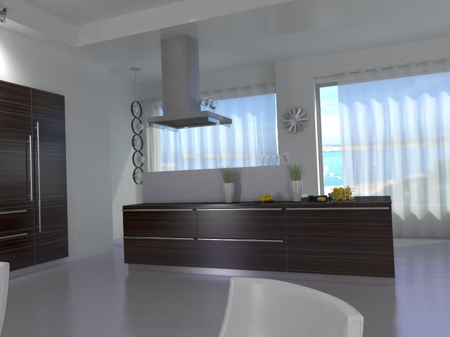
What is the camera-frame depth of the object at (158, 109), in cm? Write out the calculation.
Edges: (158, 102), (159, 116)
Real size across the view: about 20.3 cm
Apparent size = sqrt((159 - 158)^2 + (116 - 102)^2) = 14 px
Focal length: about 390 px
Distance = focal length * real size / apparent size = 390 * 20.3 / 14 = 565.5 cm
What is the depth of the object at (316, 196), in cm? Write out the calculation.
Edges: (308, 197), (328, 197)
Real size across the view: about 25.6 cm
Apparent size = 328 - 308 = 20 px
Distance = focal length * real size / apparent size = 390 * 25.6 / 20 = 499.2 cm
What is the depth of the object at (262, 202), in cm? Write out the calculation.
Edges: (253, 201), (274, 202)
Real size across the view: about 25.5 cm
Apparent size = sqrt((274 - 253)^2 + (202 - 201)^2) = 21 px
Distance = focal length * real size / apparent size = 390 * 25.5 / 21 = 473.6 cm
